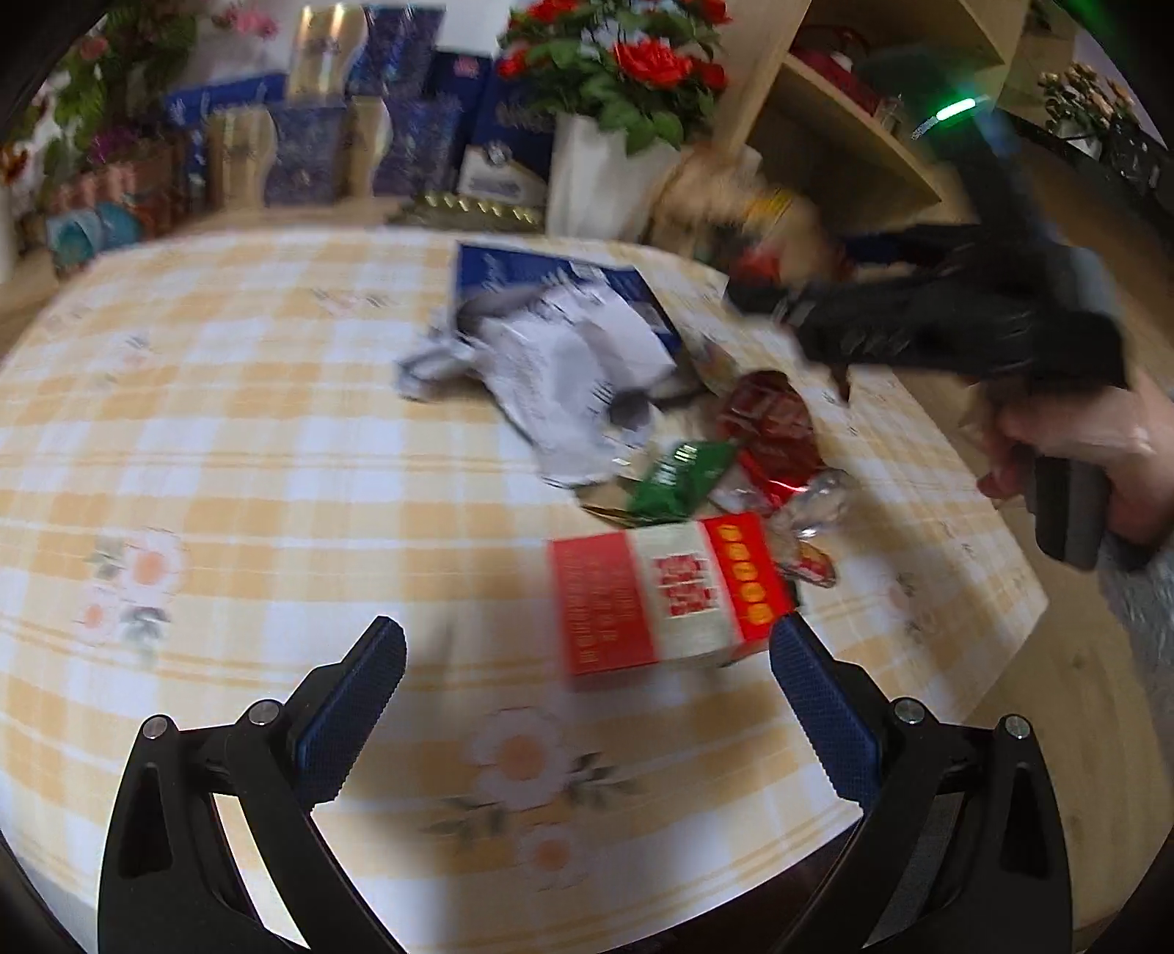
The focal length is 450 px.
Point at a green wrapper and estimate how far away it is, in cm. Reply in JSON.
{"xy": [682, 478], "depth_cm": 18.2}
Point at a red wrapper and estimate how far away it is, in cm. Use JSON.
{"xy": [764, 415], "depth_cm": 25.4}
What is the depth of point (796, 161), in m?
0.69
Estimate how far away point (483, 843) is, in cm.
11.2
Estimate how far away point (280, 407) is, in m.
0.20
